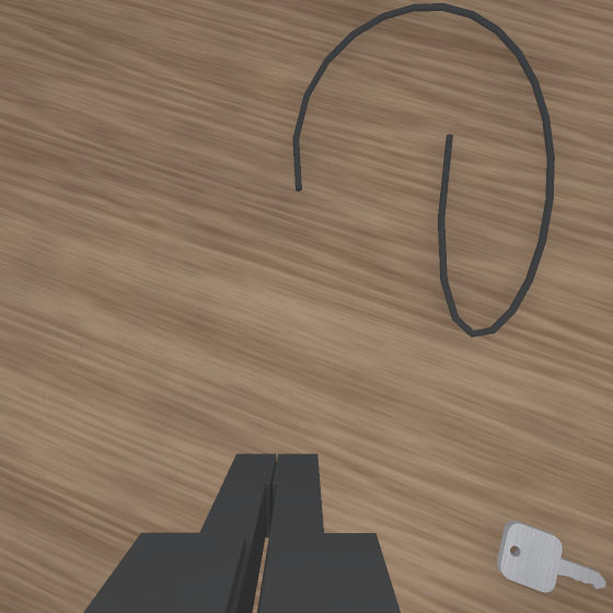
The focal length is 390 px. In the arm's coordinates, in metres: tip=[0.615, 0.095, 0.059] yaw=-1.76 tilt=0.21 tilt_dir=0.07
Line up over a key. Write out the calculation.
Key: at (539, 559)
Spot straight below the gripper: (286, 459)
Offset right in the image ~ 0.101 m
Offset up in the image ~ -0.035 m
Image right, in the arm's axes = (cos(yaw), sin(yaw)) = (cos(-1.76), sin(-1.76)) = (-0.188, -0.982)
Image up, in the arm's axes = (-sin(yaw), cos(yaw)) = (0.982, -0.188)
Move = offset right * image right + offset up * image up = 0.101 * (-0.188, -0.982) + (-0.035) * (0.982, -0.188) = (-0.053, -0.093) m
Target = tip + move = (0.615, 0.095) + (-0.053, -0.093) = (0.562, 0.002) m
Distance to move = sqrt((-0.053)**2 + (-0.093)**2) = 0.107 m
Already lined up (within 0.02 m)? 0.107 >= 0.02, so no
